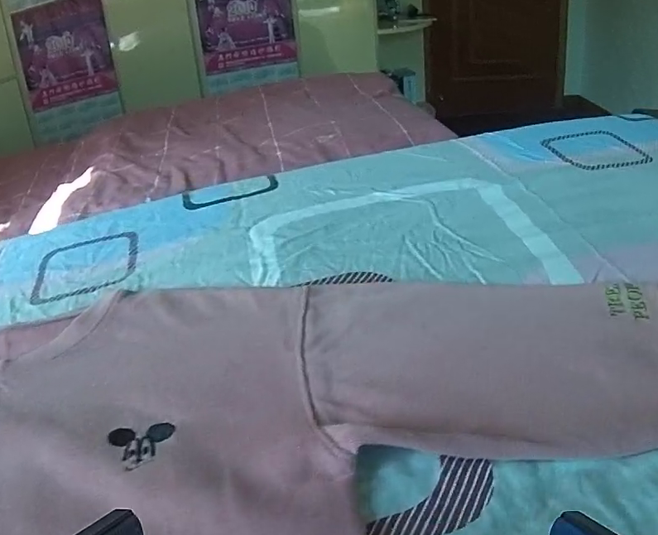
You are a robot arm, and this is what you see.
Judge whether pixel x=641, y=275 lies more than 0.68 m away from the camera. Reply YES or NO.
NO
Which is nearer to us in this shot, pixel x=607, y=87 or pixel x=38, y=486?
Closer: pixel x=38, y=486
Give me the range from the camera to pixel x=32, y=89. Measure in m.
Its depth is about 2.32 m.
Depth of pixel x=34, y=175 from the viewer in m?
About 1.71 m from the camera.
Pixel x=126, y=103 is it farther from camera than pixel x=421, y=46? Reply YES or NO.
NO
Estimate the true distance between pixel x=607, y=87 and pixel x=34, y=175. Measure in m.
Straight line: 2.78 m.
